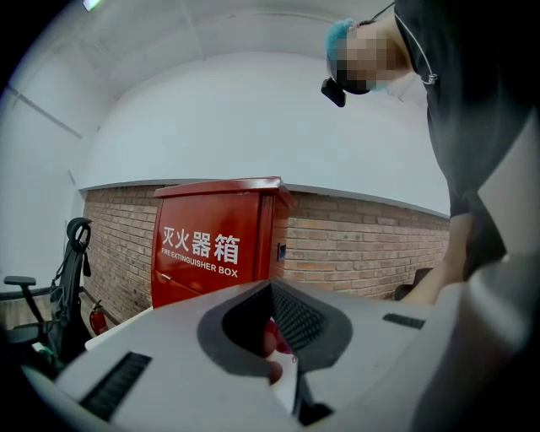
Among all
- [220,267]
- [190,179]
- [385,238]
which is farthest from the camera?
[385,238]

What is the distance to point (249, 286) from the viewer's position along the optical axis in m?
0.097

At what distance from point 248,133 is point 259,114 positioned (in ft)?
0.543

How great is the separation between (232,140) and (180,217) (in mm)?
550

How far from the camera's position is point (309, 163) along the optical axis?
597 mm

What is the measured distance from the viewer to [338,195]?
0.653m

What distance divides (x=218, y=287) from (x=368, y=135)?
1.079 meters

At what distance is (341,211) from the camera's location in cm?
71.6

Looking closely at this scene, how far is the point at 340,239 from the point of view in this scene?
0.693m

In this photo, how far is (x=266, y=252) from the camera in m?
0.185

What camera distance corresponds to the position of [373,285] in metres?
0.647

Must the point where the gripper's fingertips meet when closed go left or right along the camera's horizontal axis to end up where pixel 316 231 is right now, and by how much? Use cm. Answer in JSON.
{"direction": "right", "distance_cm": 26.1}

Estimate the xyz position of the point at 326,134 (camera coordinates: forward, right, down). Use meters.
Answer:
(0.620, 0.328, -0.470)

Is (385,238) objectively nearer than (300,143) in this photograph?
No

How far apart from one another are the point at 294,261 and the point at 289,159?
1.762 ft

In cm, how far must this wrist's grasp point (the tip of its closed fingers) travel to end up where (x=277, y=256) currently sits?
10.6

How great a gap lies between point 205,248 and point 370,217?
3.052 feet

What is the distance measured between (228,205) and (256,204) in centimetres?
5.1

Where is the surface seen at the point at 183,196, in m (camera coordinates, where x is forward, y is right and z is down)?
(0.251, -0.193, -0.045)

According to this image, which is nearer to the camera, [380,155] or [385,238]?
[380,155]

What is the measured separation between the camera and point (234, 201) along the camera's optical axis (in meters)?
0.206

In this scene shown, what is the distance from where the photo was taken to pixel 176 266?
23.0 cm

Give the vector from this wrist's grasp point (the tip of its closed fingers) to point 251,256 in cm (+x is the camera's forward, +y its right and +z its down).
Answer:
(7.6, -3.5, 0.8)

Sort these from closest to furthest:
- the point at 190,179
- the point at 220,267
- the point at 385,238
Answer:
the point at 220,267 < the point at 190,179 < the point at 385,238

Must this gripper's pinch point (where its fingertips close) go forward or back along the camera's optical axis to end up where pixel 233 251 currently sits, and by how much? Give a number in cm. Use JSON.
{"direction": "forward", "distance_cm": 8.5}

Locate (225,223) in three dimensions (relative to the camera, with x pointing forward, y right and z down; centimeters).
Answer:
(20.5, -7.3, 1.1)

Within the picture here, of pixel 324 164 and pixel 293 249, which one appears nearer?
pixel 324 164
